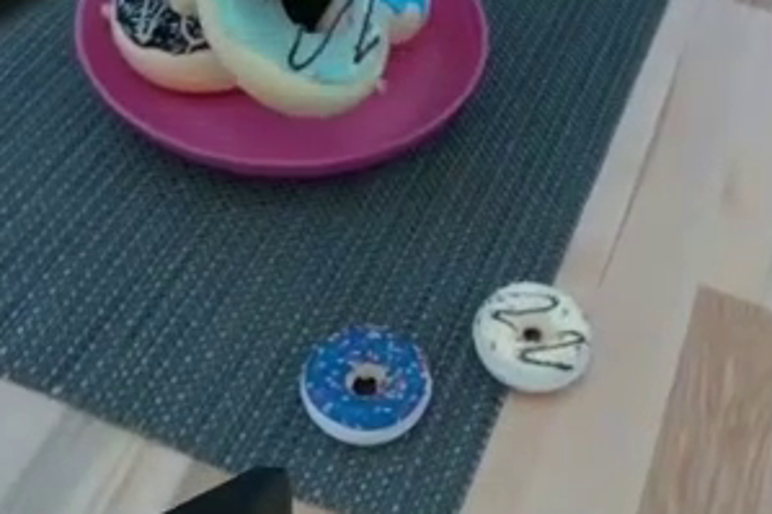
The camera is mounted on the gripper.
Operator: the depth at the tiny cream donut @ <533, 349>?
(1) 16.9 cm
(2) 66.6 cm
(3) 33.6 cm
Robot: (3)
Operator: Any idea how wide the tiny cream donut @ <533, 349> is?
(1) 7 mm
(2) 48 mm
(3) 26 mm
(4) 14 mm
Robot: (2)
